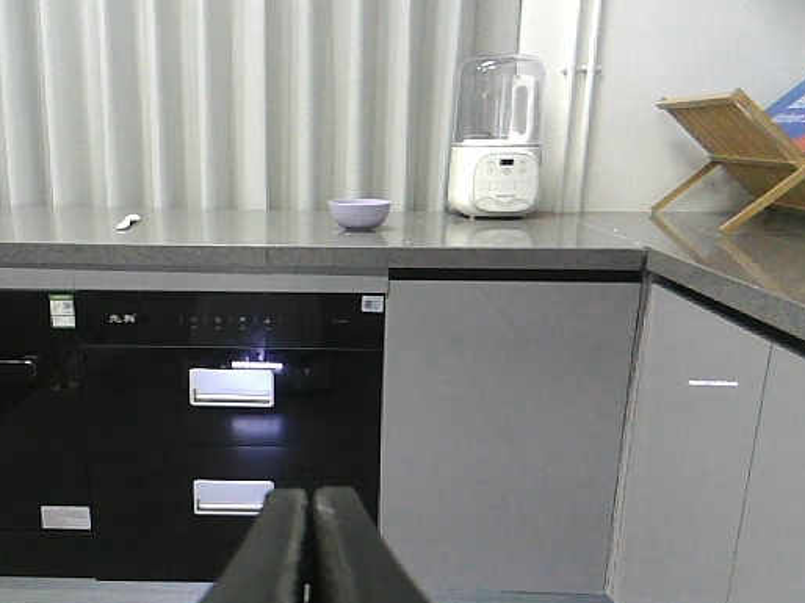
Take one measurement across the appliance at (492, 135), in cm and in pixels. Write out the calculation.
Actual size ~ 21.8 cm
Edges: (453, 135), (539, 137)
Apparent size = sqrt((539 - 453)**2 + (137 - 135)**2) = 86 px
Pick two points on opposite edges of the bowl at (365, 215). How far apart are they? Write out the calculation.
Actual size ~ 11.6 cm
Edges: (331, 215), (387, 215)
Apparent size = 387 - 331 = 56 px
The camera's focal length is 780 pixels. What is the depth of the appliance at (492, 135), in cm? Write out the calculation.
Depth = focal length * actual size / apparent size = 780 * 21.8 / 86 = 197.7 cm
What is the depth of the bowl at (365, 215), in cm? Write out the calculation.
Depth = focal length * actual size / apparent size = 780 * 11.6 / 56 = 161.6 cm
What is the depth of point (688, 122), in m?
1.826
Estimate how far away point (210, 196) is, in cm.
204.4
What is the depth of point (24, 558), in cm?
165.3
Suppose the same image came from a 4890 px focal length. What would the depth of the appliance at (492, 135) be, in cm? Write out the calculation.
Depth = focal length * actual size / apparent size = 4890 * 21.8 / 86 = 1239.6 cm
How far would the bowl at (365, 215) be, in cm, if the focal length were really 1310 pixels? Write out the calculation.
Depth = focal length * actual size / apparent size = 1310 * 11.6 / 56 = 271.4 cm
